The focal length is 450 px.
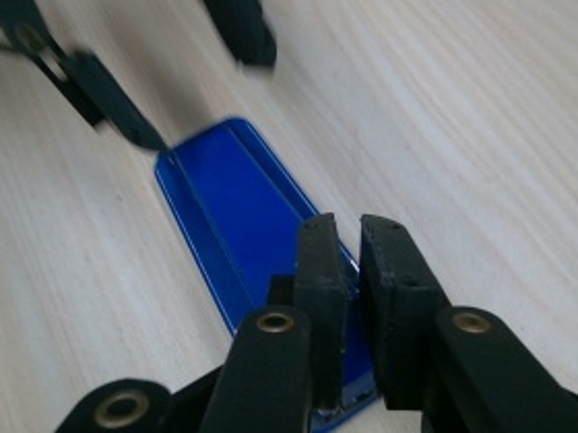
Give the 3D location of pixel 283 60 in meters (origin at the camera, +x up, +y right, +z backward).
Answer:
(0.078, -0.002, -0.226)

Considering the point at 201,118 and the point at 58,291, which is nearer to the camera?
the point at 58,291

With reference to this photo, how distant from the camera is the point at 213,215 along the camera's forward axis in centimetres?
18.7

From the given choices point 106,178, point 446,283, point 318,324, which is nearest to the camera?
point 318,324

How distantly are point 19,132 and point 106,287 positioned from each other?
9.1 cm

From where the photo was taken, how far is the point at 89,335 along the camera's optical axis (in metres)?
0.186

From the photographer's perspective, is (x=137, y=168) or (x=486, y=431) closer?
(x=486, y=431)

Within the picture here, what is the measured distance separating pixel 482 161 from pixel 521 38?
7.5cm

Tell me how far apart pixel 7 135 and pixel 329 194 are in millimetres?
156

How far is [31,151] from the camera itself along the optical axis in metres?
0.216

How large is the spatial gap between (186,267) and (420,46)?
156 mm

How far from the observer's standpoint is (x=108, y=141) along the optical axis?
0.216 metres

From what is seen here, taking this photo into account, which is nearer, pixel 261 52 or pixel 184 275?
pixel 261 52

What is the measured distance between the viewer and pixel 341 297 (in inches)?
3.06

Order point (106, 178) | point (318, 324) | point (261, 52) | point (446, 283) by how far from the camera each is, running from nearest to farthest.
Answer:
1. point (318, 324)
2. point (261, 52)
3. point (446, 283)
4. point (106, 178)

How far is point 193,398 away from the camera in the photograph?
64mm

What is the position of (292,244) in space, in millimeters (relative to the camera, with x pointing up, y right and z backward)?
(-11, 1, -180)

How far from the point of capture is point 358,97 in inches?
8.51

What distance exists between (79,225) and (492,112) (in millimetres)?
197

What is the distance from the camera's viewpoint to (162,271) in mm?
193

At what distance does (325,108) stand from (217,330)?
0.113 meters

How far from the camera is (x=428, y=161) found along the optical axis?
8.00 inches

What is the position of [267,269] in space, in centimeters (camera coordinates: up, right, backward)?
(-2.1, -0.8, -17.6)
